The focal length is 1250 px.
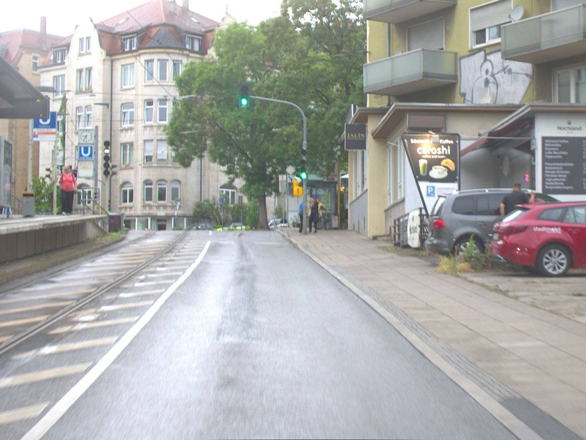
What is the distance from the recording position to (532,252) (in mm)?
23536

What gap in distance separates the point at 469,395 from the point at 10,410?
11.4 feet

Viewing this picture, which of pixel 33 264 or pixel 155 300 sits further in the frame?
pixel 33 264

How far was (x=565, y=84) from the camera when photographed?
39785 millimetres

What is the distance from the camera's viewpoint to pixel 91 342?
41.6 feet

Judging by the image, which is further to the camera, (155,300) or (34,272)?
(34,272)

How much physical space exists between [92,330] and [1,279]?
768 cm

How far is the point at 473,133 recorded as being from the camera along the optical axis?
40.3 metres

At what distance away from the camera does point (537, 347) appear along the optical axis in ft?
41.6

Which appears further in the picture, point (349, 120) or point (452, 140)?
point (349, 120)

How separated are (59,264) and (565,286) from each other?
34.2 feet

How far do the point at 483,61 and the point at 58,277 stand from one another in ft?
81.7

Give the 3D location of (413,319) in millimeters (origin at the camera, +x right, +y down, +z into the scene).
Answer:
(1518, 1251, 15810)

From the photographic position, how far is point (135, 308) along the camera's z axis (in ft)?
53.6

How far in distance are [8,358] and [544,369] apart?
4778 mm

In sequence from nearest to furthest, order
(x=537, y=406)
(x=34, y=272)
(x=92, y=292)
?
(x=537, y=406) → (x=92, y=292) → (x=34, y=272)

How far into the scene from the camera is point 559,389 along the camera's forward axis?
10.0 m

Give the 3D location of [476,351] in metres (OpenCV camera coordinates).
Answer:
(1.85, 1.31, 12.60)

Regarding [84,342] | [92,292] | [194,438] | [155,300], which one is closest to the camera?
[194,438]

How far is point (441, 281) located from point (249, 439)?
49.9 ft

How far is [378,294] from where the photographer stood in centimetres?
1975

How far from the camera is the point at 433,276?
2417 centimetres

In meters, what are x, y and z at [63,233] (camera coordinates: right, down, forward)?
(-6.13, 0.34, 33.56)
